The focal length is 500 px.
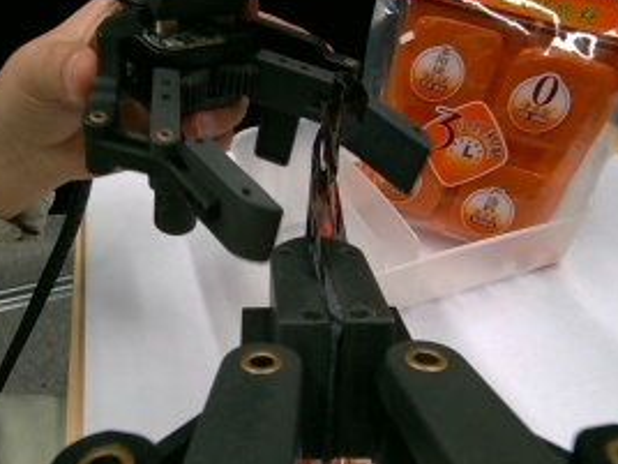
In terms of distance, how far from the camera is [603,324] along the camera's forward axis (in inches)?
13.40

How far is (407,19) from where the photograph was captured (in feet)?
1.137

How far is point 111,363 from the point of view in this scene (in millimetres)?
321

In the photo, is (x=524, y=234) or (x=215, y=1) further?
(x=524, y=234)

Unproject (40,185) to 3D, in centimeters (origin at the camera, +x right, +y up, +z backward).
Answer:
(-15.3, 2.6, -27.5)

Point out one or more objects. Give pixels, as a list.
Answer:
- clear tray [462,268]

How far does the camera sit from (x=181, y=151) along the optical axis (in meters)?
0.158

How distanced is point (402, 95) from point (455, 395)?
0.323 metres

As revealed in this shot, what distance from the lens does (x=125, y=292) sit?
373 mm

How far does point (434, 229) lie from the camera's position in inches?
15.38

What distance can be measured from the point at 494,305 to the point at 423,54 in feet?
0.586

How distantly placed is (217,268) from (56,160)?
161 millimetres

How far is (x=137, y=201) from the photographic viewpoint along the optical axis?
18.34 inches

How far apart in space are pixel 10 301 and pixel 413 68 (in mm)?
1332

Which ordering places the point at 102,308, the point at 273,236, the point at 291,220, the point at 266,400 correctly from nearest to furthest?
the point at 266,400 → the point at 273,236 → the point at 102,308 → the point at 291,220

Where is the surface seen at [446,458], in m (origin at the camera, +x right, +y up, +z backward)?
(0.015, -0.024, -0.055)

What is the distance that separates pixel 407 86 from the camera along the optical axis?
35.9cm

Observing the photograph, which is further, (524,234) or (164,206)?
(524,234)
